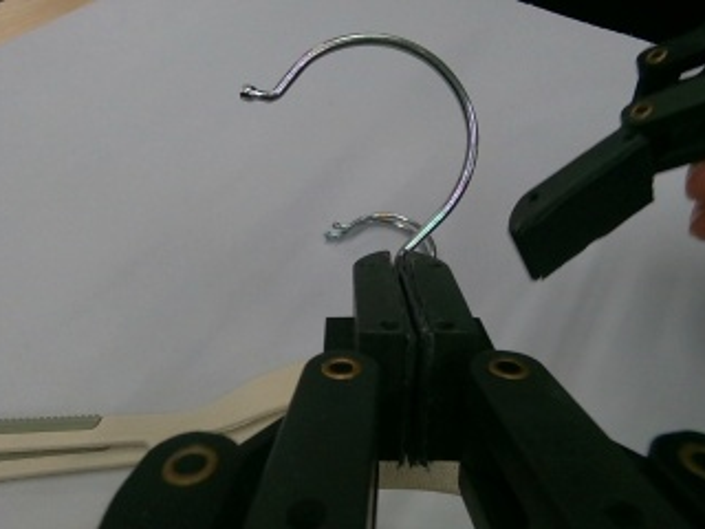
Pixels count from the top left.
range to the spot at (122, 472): 17.4 cm
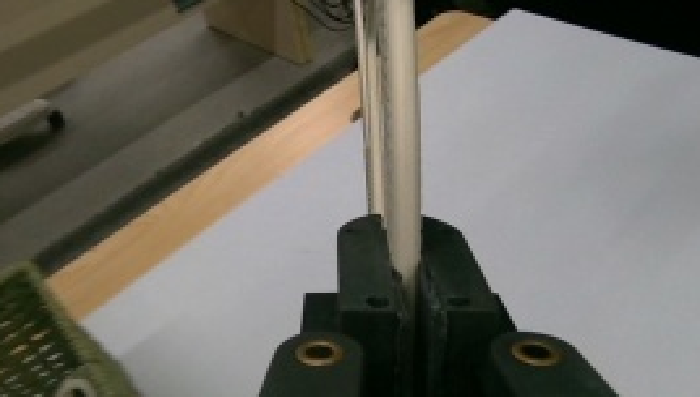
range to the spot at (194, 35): 219.9 cm
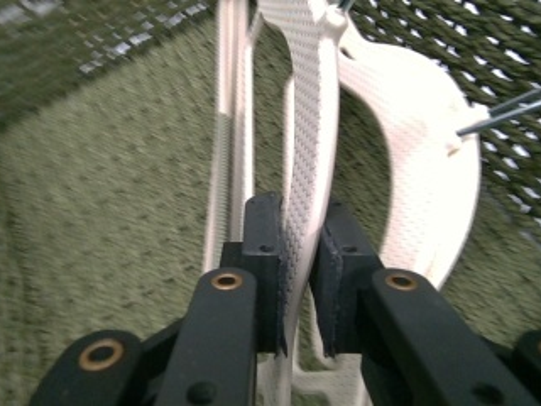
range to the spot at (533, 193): 18.3 cm
